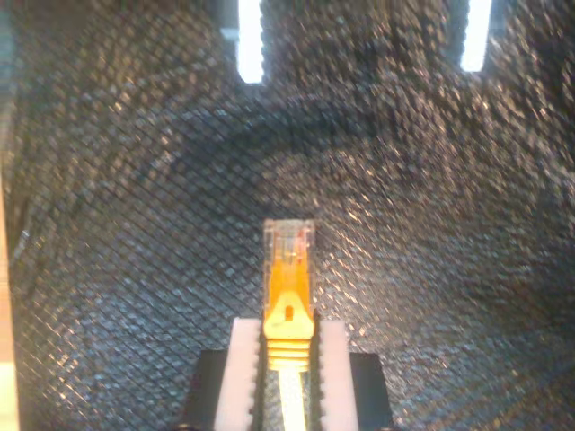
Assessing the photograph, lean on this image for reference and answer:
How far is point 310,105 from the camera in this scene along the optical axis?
0.44 metres

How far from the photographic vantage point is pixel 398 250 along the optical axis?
1.443 feet

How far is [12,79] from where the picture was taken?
43.4 centimetres

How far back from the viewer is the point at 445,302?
43.8 centimetres

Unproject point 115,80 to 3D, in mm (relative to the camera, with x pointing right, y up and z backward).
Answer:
(-140, 104, -432)

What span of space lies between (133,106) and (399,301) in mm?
261

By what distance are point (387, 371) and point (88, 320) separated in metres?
0.24

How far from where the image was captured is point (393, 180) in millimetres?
441

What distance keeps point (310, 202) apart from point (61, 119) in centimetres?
20.6

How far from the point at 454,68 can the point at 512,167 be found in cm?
9.2

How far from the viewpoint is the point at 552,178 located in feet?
1.45

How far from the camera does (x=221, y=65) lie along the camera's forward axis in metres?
0.43

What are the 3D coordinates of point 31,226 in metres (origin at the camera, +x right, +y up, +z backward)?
(-0.208, -0.011, -0.437)

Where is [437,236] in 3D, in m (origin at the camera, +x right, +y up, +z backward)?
(0.116, -0.019, -0.441)

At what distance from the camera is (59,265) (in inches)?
17.20

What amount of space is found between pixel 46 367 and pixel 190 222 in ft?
0.53

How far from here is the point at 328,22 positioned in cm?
43.6

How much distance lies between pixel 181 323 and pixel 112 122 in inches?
6.61
